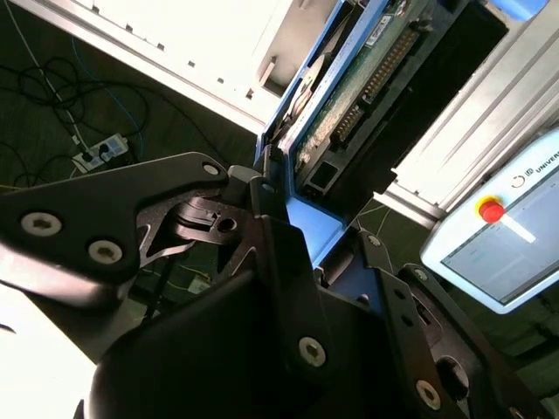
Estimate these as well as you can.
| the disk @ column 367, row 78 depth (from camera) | 0.115 m. |
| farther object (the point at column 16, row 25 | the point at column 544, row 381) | The point at column 544, row 381. |
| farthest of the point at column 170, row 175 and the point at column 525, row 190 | The point at column 525, row 190. |
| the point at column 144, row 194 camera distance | 0.085 m. |
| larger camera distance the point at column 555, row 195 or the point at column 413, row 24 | The point at column 555, row 195. |
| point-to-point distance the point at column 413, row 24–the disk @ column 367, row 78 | 0.020 m. |
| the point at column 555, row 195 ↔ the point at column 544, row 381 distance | 2.252 m. |
